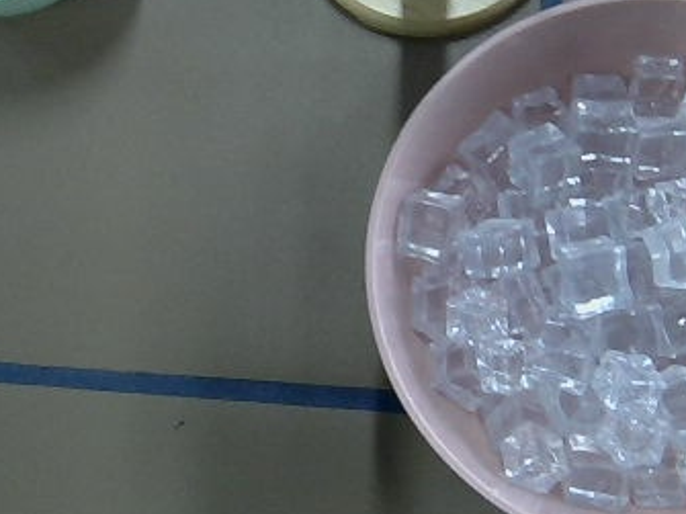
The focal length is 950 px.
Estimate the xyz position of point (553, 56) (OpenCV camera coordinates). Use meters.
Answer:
(0.083, -0.079, 0.377)

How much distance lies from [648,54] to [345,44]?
149 millimetres

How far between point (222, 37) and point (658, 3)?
0.21 meters

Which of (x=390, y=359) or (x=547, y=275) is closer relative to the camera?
(x=390, y=359)

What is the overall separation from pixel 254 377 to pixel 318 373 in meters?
0.03

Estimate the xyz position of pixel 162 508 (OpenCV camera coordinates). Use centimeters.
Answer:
(-8.2, 11.5, 43.0)

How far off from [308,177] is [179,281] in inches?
3.12

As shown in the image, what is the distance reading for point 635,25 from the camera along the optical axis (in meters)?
0.37

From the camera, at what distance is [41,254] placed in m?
0.46

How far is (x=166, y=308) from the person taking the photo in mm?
448

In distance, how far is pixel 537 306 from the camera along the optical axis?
1.220 ft

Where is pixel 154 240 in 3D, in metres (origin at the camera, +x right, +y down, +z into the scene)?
(-0.091, -0.008, 0.454)

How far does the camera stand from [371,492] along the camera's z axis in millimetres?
424

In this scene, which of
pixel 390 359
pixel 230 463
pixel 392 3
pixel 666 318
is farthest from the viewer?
pixel 392 3

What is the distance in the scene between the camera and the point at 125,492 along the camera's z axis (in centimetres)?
43.3

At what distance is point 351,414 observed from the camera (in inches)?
16.96

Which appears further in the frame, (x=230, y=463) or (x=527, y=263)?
(x=230, y=463)

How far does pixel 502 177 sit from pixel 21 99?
0.811 feet

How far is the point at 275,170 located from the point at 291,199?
0.02 metres

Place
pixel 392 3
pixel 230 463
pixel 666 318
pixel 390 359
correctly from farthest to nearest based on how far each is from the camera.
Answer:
pixel 392 3 → pixel 230 463 → pixel 666 318 → pixel 390 359

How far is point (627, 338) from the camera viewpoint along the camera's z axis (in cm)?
36.5

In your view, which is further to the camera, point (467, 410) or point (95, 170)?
point (95, 170)

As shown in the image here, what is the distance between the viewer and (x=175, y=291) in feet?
1.47
